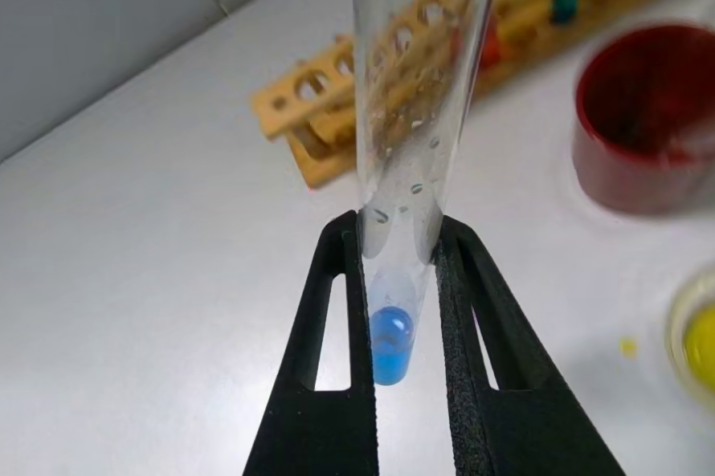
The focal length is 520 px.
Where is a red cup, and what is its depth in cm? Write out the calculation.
Position in the image: (659, 81)
Edge pixels: (607, 207), (695, 26)
Size in pixels = sqrt((695 - 607)^2 + (207 - 26)^2) = 201 px
Actual size ≈ 10.6 cm
Depth = focal length * actual size / size in pixels = 520 * 10.6 / 201 = 27.4 cm
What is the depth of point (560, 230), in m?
0.34
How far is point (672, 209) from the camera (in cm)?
32.3
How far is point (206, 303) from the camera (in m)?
0.41
